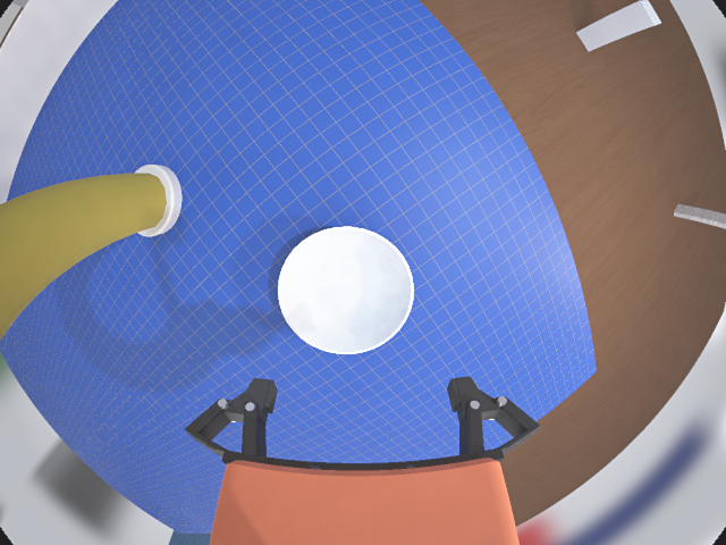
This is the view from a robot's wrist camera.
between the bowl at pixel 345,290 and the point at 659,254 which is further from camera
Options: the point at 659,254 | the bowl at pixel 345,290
the point at 659,254
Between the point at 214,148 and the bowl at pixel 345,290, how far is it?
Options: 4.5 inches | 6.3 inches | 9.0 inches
9.0 inches
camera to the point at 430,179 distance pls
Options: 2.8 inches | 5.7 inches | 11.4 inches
11.4 inches
